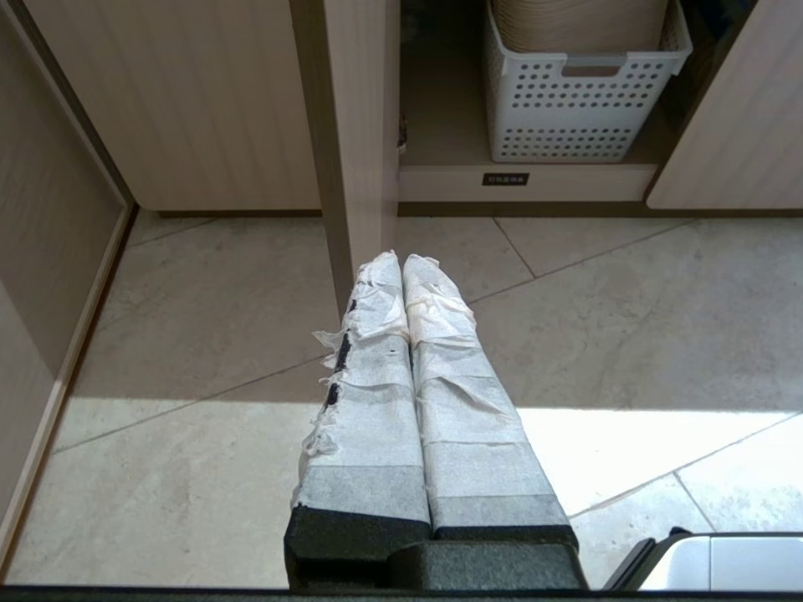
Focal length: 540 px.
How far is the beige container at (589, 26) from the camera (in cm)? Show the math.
Real size ≈ 22.8 cm
Edges: (498, 26), (662, 26)
Apparent size = 662 - 498 = 164 px
Distance from the camera = focal length × real size / apparent size = 540 × 22.8 / 164 = 75.1 cm
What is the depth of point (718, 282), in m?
0.836
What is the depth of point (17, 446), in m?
0.688
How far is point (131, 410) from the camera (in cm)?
77.1
